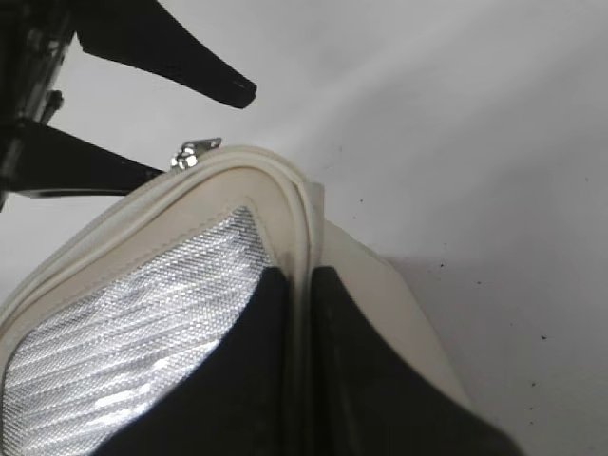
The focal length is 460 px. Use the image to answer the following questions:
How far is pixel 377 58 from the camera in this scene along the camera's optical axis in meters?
0.264

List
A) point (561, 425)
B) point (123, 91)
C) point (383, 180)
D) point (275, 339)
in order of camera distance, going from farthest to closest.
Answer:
point (123, 91)
point (383, 180)
point (561, 425)
point (275, 339)

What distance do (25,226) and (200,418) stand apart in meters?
0.368

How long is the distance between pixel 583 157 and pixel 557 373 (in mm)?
93

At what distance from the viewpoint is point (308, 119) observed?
0.275 m

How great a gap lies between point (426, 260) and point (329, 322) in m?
0.145

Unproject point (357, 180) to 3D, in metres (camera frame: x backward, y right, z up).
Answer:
(-0.251, 0.028, 0.017)

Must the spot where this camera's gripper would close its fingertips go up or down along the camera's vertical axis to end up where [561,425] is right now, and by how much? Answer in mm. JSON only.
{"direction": "down", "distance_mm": 60}

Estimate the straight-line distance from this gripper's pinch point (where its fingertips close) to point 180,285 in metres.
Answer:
0.042

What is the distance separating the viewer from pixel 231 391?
0.070 meters

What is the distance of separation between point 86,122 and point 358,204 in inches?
9.44

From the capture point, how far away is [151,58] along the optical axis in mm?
176

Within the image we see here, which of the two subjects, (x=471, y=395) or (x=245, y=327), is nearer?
(x=245, y=327)

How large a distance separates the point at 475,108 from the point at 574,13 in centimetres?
6.2

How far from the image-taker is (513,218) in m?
0.213

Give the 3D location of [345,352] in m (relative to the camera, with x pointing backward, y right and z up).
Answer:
(-0.080, 0.007, -0.024)

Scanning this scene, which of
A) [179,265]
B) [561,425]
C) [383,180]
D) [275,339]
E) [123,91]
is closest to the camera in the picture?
[275,339]

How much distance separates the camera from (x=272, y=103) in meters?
0.289

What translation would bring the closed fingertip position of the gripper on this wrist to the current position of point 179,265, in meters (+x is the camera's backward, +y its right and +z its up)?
(-0.022, -0.038, 0.009)

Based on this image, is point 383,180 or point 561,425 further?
point 383,180

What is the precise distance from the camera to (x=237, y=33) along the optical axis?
1.038 feet

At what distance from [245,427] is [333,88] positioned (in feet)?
0.771

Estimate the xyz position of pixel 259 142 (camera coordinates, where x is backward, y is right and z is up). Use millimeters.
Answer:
(-286, -28, 42)

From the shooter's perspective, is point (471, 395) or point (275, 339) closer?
point (275, 339)

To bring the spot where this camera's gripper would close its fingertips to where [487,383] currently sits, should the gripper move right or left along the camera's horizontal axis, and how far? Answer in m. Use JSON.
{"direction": "right", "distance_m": 0.079}

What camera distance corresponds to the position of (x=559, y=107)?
21.6 centimetres

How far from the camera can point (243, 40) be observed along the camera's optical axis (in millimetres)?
313
